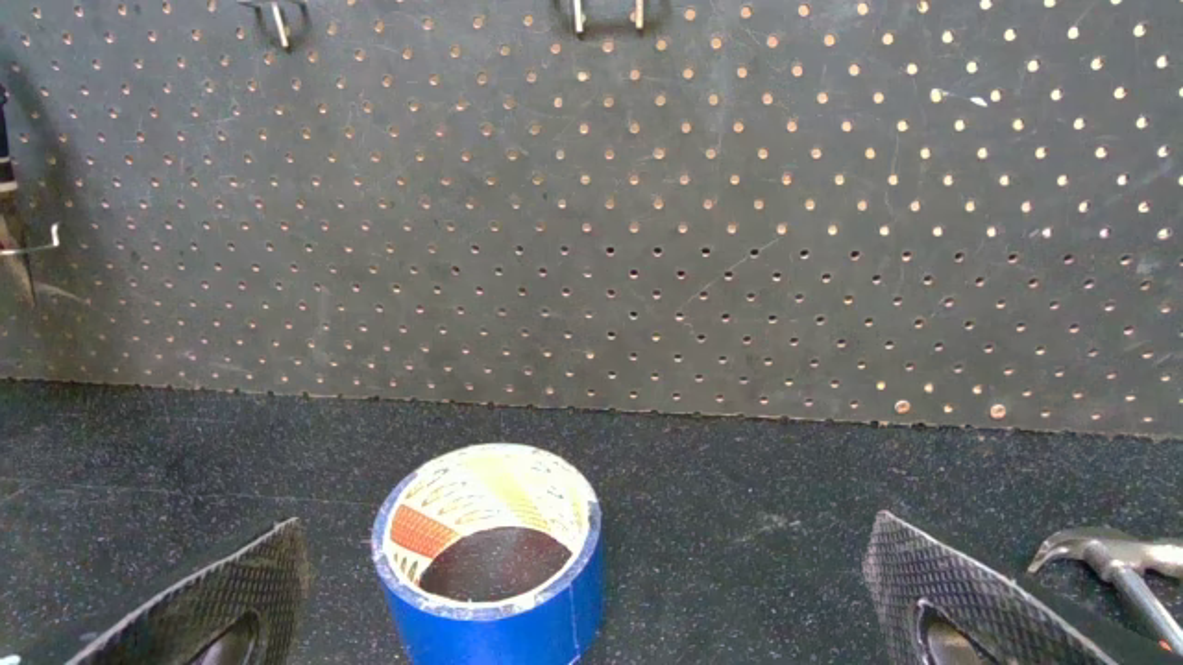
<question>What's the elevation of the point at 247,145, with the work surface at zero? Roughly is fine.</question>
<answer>About 16 cm</answer>
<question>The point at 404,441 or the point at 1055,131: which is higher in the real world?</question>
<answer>The point at 1055,131</answer>
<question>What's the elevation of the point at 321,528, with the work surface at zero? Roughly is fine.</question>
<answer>About 0 cm</answer>
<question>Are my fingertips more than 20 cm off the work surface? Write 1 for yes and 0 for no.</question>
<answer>0</answer>
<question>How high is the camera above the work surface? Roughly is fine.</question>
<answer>About 23 cm</answer>
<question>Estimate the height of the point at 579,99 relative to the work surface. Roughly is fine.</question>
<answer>About 18 cm</answer>
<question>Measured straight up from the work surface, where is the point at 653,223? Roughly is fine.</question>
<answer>About 12 cm</answer>
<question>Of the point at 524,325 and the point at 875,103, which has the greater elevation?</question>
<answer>The point at 875,103</answer>
